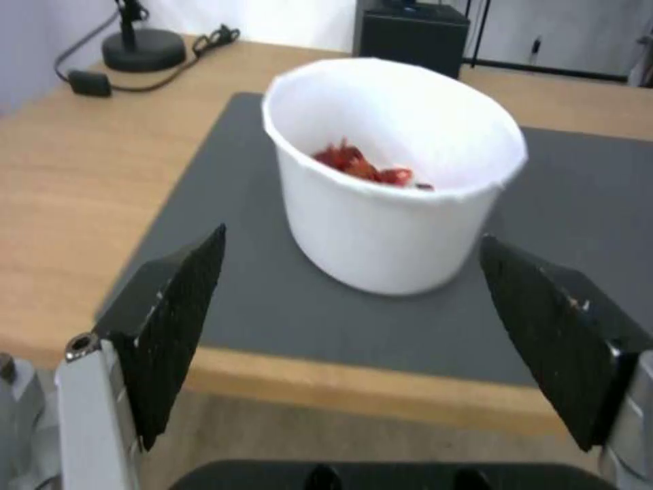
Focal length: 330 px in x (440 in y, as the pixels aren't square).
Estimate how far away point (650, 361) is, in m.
0.07
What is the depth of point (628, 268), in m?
0.33
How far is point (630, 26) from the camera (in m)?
2.97
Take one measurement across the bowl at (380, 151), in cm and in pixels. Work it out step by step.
Physical size ≈ 22.4 cm
Edge pixels: (312, 261), (430, 71)
Apparent size = √((430 - 312)² + (261 - 71)²) = 224 px
